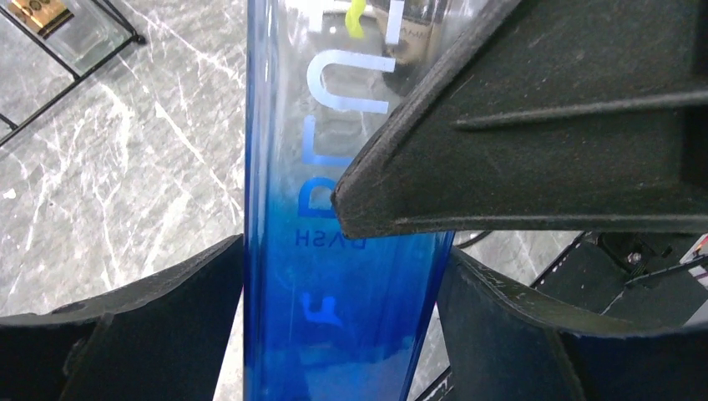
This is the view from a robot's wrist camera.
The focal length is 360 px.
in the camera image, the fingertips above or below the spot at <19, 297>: above
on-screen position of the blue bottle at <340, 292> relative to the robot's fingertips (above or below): below
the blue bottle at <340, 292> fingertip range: 1.5 in
